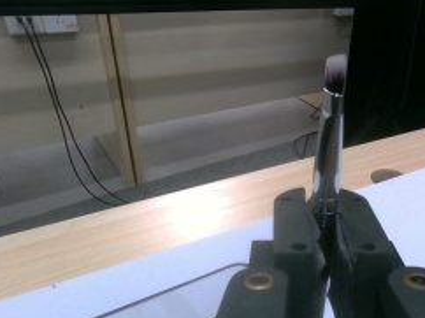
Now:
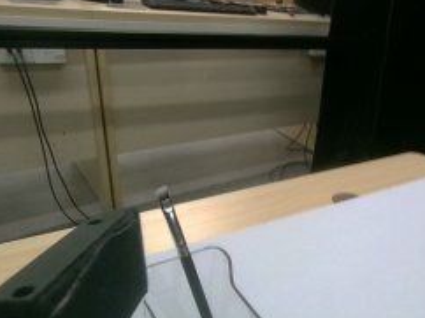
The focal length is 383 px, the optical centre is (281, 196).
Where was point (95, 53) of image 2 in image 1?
[108, 20]
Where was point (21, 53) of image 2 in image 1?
[32, 22]
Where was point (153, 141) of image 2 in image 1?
[173, 112]
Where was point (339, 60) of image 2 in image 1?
[368, 19]
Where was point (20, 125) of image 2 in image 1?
[36, 100]
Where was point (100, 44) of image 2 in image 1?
[111, 9]
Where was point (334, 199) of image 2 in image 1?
[373, 177]
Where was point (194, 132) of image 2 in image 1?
[214, 102]
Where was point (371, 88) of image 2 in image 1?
[403, 49]
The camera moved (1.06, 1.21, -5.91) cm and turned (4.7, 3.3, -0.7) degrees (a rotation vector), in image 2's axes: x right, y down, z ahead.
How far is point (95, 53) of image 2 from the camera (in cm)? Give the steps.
Match in image 1: (108, 20)
Lens distortion: small
With the camera's turn undone = (108, 20) rotated by (-4.7, -3.3, 0.7) degrees = (89, 50)
Parallax in x = 89 - 95 = -6 px, too small to triangulate
Depth ≈ 121.2 cm
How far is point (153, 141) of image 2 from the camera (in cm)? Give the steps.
Match in image 1: (173, 112)
Lens distortion: small
With the camera's turn undone = (173, 112) rotated by (-4.7, -3.3, 0.7) degrees = (151, 142)
Parallax in x = 151 - 153 = -2 px, too small to triangulate
Depth ≈ 149.3 cm
